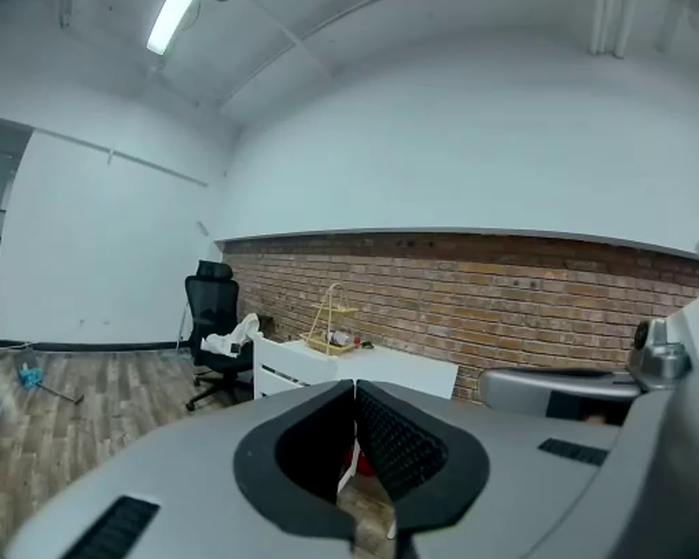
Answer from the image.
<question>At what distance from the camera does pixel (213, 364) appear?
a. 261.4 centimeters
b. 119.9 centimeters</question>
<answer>b</answer>
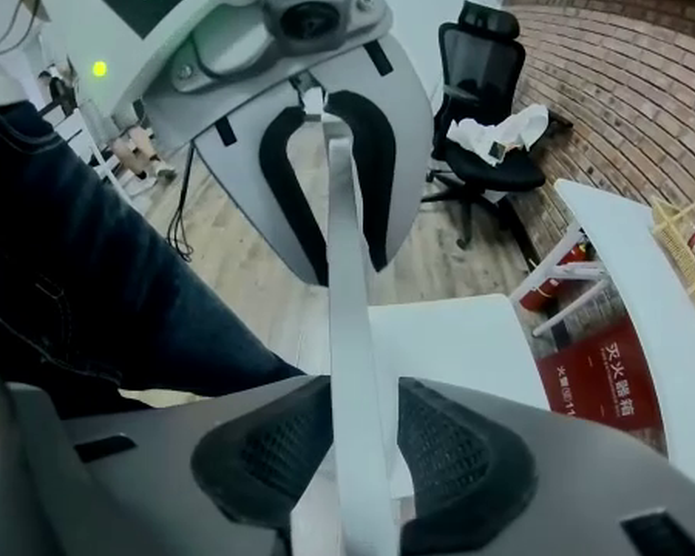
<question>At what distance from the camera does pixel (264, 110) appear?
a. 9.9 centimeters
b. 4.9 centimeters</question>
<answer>a</answer>
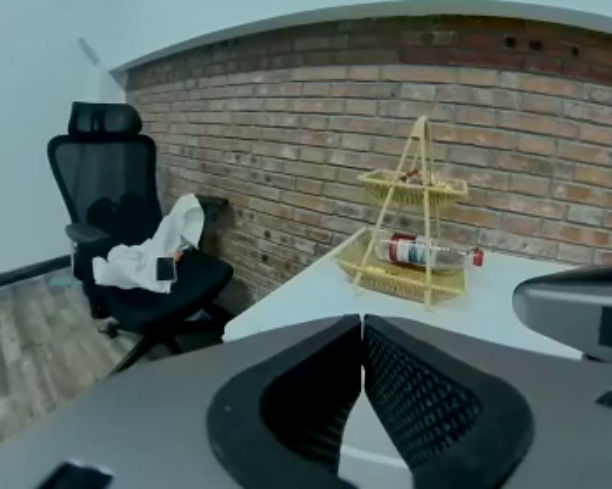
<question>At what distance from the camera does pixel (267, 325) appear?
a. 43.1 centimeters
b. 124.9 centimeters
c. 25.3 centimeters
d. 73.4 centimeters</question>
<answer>a</answer>
